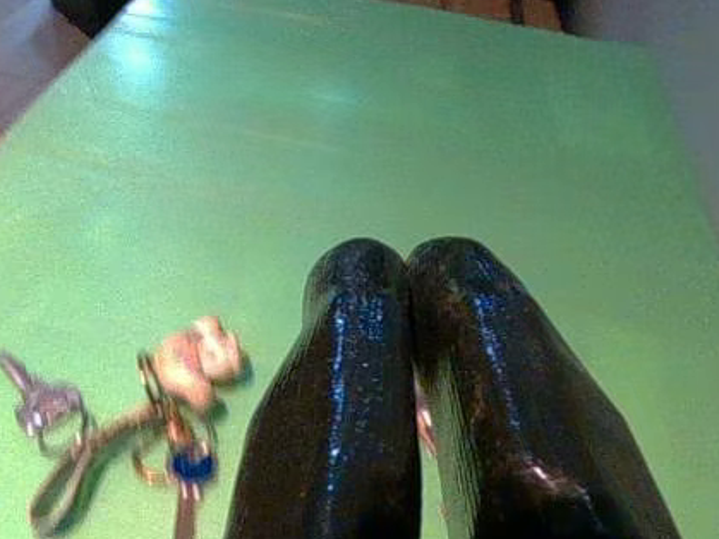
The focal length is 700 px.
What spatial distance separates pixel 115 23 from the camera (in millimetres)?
535

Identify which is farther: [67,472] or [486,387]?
[67,472]

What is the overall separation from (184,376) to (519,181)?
0.829ft

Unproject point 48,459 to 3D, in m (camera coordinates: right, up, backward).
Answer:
(-0.124, -0.076, -0.279)

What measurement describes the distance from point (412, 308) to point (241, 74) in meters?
0.450

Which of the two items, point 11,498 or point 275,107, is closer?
point 11,498

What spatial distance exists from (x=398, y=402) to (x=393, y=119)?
42.9 cm

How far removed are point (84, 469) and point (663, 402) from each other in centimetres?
25.7

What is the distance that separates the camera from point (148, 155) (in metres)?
0.423

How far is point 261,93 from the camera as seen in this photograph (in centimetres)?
48.8

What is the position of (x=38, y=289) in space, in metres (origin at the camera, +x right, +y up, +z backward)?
(-0.158, -0.010, -0.339)

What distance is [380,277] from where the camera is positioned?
8.7 cm

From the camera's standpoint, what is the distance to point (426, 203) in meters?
0.417

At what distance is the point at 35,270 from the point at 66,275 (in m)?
0.016

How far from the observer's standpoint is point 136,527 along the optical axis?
0.264m

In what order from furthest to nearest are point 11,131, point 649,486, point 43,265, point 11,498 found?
point 11,131 → point 43,265 → point 11,498 → point 649,486

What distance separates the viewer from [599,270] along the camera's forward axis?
39.0cm

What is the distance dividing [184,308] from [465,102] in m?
0.275

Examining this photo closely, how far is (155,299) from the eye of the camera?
34.2cm

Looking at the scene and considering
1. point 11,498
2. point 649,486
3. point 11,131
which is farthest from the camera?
point 11,131

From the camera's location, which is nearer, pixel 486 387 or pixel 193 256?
pixel 486 387

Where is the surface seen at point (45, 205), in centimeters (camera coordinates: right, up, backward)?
(-17.6, 3.6, -38.2)

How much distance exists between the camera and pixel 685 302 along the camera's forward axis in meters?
0.377
